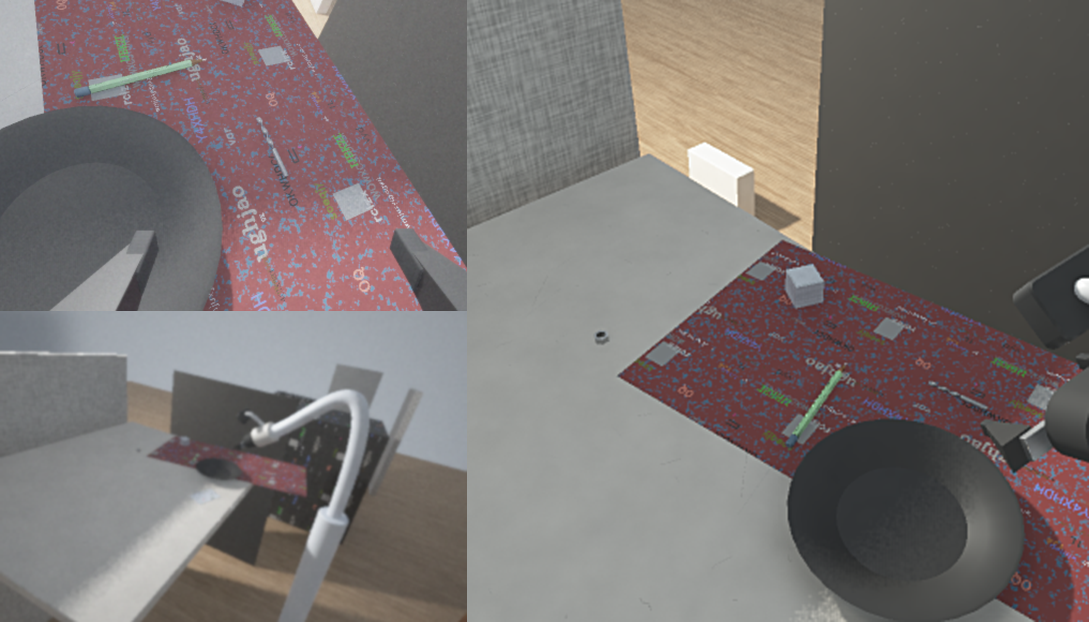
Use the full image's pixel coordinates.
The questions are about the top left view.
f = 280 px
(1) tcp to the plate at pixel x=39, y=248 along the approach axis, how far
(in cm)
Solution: Approx. 4.6 cm.
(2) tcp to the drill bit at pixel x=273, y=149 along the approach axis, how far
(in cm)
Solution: Approx. 12.2 cm.
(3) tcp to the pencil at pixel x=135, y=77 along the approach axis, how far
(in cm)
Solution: Approx. 15.6 cm.
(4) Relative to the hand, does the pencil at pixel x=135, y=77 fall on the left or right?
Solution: Left.
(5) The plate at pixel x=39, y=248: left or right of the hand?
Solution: Left.
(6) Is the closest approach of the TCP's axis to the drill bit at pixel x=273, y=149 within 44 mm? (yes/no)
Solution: Yes.
